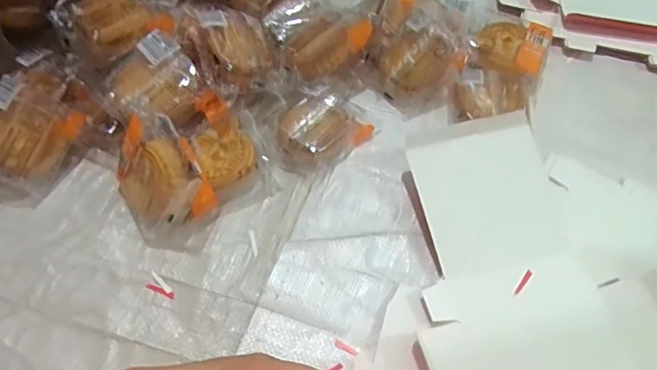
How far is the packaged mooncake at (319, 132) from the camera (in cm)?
52.5
